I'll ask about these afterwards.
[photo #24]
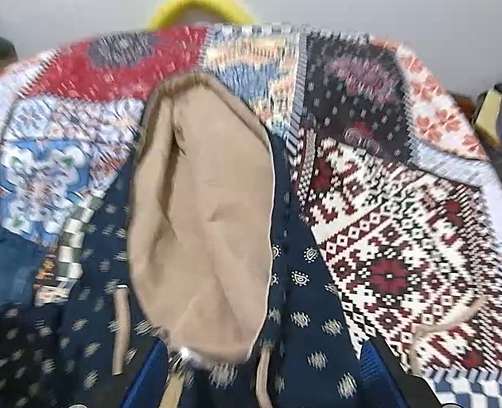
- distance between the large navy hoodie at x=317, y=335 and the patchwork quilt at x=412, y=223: 17.4 centimetres
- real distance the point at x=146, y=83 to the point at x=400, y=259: 37.0 centimetres
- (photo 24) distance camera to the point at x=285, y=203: 23.9 centimetres
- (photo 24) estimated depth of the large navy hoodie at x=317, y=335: 18.2 centimetres
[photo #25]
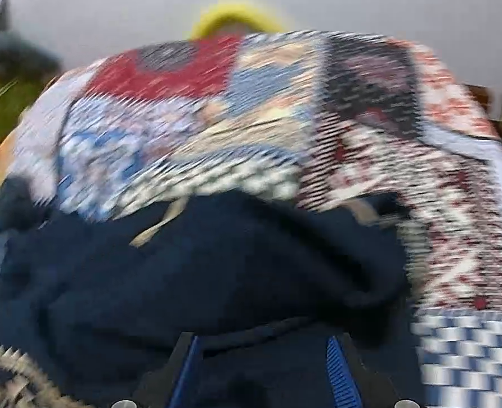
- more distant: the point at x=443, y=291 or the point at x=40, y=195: the point at x=40, y=195
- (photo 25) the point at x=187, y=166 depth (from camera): 38.6 centimetres
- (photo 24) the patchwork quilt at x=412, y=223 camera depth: 30.0 centimetres
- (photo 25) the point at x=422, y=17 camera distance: 95.8 centimetres
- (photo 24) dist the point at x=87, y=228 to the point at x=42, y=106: 23.1 centimetres
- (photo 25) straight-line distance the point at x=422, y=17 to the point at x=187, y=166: 106.1 centimetres
